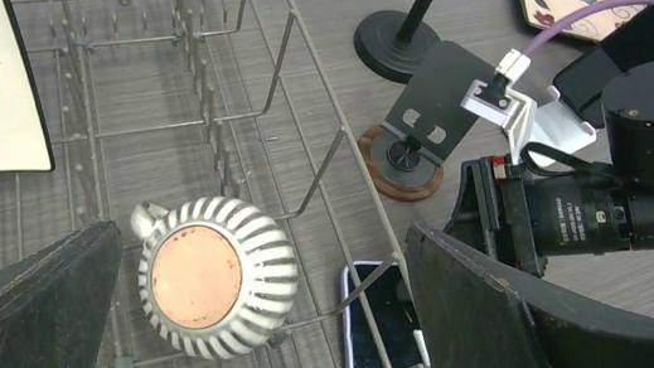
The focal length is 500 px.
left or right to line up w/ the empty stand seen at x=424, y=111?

right

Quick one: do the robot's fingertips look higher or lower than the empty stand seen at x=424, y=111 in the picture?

lower

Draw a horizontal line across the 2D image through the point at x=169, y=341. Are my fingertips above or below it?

above

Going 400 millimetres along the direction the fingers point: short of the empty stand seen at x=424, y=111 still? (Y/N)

N

